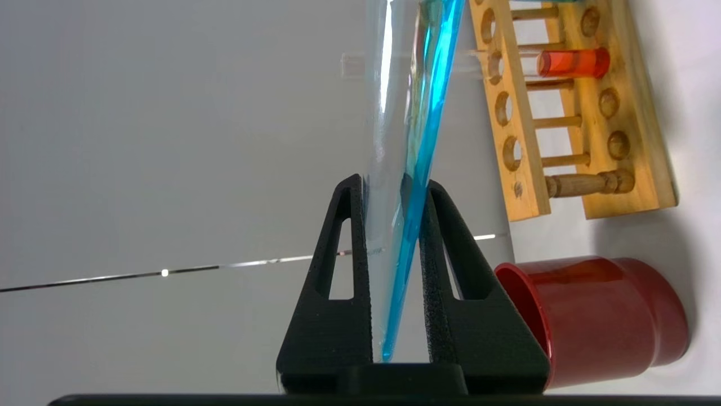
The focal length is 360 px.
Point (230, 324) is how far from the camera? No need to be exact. 16 inches
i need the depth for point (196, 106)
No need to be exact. 18 inches
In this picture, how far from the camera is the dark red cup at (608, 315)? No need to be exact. 8 inches
